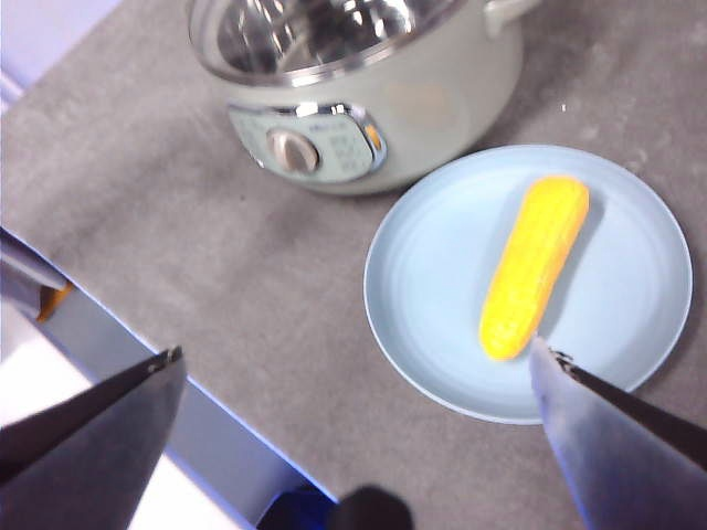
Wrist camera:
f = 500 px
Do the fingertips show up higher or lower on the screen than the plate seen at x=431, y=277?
Lower.
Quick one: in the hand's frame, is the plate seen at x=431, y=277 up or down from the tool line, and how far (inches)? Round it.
3 down
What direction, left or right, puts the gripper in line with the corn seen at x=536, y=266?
right
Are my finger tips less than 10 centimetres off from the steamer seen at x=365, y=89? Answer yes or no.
No.
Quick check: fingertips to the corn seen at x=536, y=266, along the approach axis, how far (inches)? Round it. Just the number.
7
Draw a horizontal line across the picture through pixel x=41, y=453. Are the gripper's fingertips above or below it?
Above.
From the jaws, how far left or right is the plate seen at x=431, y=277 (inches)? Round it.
2 to the right
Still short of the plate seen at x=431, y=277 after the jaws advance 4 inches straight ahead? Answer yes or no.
Yes.
